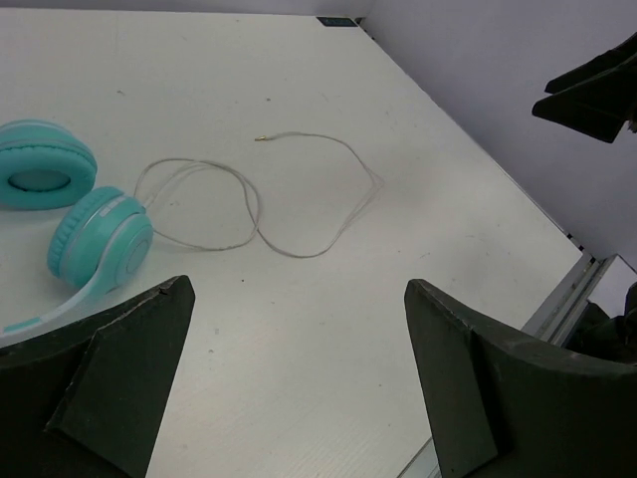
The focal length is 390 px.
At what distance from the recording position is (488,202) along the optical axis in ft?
2.214

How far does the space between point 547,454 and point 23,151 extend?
1.236 feet

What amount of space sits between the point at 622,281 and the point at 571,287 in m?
0.144

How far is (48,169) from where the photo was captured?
328 millimetres

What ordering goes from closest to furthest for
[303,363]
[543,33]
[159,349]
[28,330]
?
[159,349] → [28,330] → [303,363] → [543,33]

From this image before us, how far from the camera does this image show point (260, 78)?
0.615m

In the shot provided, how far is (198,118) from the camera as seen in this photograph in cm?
51.2

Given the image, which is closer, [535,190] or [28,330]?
[28,330]

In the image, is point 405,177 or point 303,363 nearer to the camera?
point 303,363

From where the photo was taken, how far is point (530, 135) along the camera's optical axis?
770 millimetres

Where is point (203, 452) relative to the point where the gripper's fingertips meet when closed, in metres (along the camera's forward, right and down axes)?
(0.159, -0.080, 0.150)

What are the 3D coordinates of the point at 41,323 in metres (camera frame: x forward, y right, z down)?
(0.292, -0.204, 0.061)

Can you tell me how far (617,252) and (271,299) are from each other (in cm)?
70.9

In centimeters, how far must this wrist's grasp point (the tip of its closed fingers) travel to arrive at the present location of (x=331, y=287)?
30.1

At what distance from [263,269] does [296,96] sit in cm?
33.4

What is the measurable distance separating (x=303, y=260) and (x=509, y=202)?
45.4 centimetres

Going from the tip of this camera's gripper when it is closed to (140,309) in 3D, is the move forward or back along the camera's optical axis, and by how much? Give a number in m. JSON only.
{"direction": "back", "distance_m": 0.038}

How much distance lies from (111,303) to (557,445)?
0.358m

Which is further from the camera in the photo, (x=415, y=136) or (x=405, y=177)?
(x=415, y=136)

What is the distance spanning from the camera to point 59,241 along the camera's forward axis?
296 millimetres

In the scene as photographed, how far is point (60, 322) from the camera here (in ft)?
1.009

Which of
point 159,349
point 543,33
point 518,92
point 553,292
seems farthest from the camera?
point 518,92

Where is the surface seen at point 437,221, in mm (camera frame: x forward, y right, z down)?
(590, 191, -32)

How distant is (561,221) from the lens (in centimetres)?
78.2

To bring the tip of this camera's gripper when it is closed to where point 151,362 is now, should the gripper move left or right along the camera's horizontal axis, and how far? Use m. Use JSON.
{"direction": "left", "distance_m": 0.043}

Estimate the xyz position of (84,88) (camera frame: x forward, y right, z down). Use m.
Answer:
(0.463, -0.272, -0.185)

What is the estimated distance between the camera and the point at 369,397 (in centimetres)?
39.0
